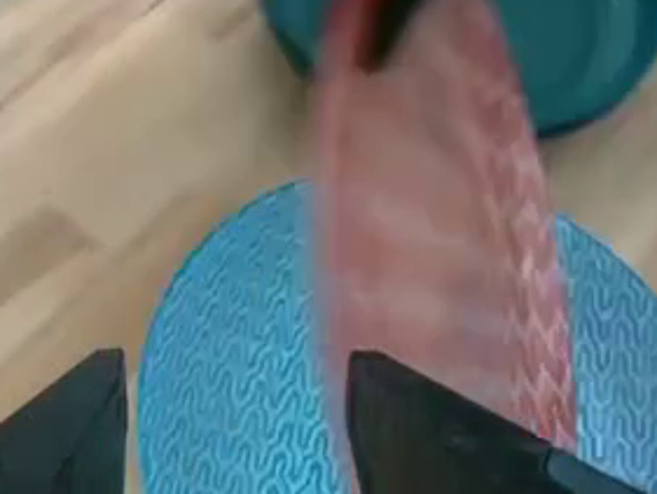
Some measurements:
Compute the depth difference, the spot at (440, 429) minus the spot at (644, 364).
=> around -24.6 cm
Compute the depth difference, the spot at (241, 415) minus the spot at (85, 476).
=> around 21.8 cm
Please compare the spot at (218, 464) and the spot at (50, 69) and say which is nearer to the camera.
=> the spot at (218, 464)
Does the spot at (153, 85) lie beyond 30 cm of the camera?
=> yep
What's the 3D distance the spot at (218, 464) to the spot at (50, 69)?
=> around 22.0 cm
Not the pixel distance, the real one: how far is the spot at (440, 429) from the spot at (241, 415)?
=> around 21.6 cm
